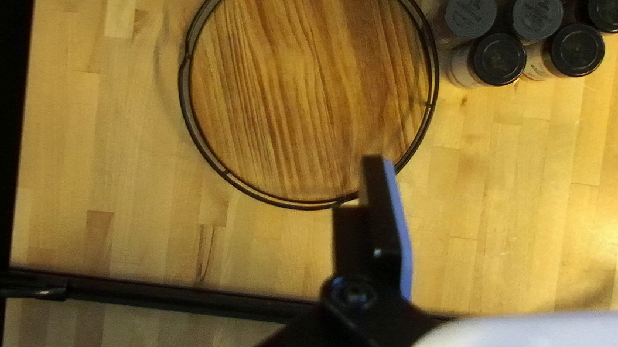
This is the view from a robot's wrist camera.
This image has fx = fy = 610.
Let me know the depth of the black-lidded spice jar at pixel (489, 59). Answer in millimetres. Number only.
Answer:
500
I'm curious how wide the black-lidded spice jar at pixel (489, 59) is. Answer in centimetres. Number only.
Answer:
3.9
